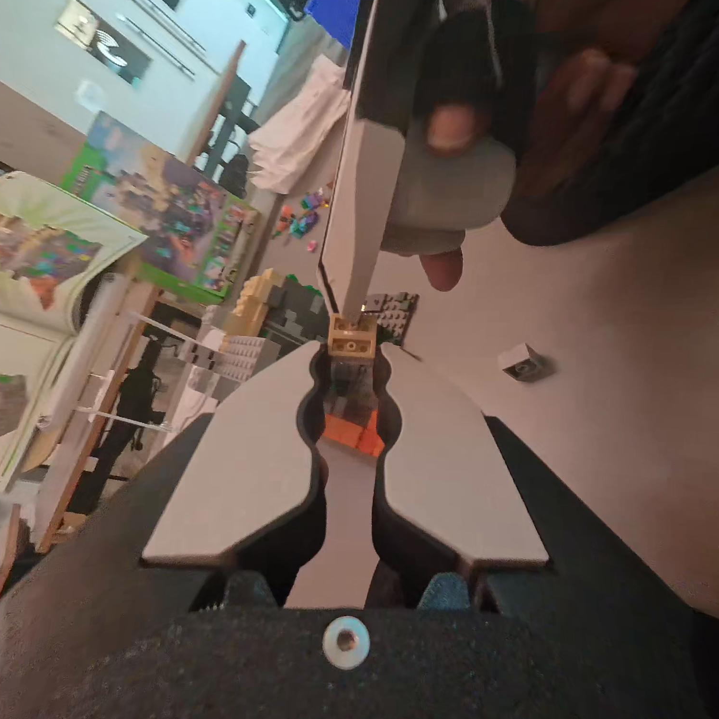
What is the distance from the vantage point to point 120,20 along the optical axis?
4.302 m

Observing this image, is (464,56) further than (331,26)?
No

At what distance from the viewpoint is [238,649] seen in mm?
46

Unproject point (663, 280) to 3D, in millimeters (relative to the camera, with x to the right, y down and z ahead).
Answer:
(142, -36, 184)

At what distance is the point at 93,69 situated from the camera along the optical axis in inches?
163.38

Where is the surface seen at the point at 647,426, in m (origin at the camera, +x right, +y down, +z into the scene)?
(0.123, 0.029, 0.165)

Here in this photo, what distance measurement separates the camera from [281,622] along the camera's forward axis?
0.049m

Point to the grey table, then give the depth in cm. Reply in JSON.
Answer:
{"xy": [640, 365], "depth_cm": 17.6}

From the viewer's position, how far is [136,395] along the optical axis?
6.048 feet

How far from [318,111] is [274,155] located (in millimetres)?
95

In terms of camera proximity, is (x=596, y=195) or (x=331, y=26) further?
(x=331, y=26)

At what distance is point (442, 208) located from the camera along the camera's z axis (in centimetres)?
12.6

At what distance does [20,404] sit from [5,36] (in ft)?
17.425

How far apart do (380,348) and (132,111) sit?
566.9 centimetres

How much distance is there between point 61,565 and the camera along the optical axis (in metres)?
0.058

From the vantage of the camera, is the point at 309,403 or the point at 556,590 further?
the point at 309,403

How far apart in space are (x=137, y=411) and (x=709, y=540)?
217.1 centimetres

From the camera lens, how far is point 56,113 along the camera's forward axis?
3.946m
